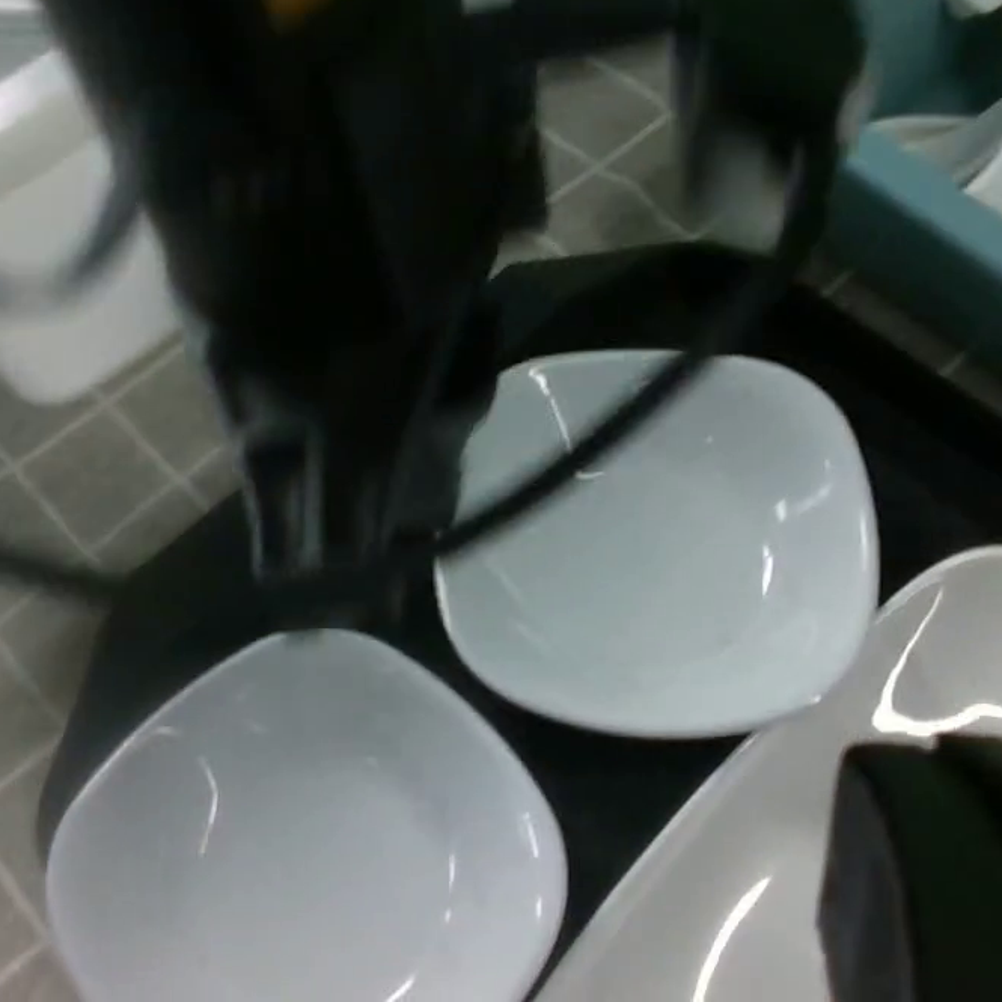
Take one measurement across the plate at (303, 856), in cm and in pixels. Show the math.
True size ≈ 13.4 cm
Edges: (65, 816), (552, 816)
Apparent size = 552 - 65 = 487 px
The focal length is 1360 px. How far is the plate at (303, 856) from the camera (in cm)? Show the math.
Distance = focal length · true size / apparent size = 1360 · 13.4 / 487 = 37.4 cm
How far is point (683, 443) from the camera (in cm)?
42.4
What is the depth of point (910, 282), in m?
0.43
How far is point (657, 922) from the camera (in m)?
0.36
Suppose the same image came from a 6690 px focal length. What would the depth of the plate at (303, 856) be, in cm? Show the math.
Distance = focal length · true size / apparent size = 6690 · 13.4 / 487 = 184.1 cm
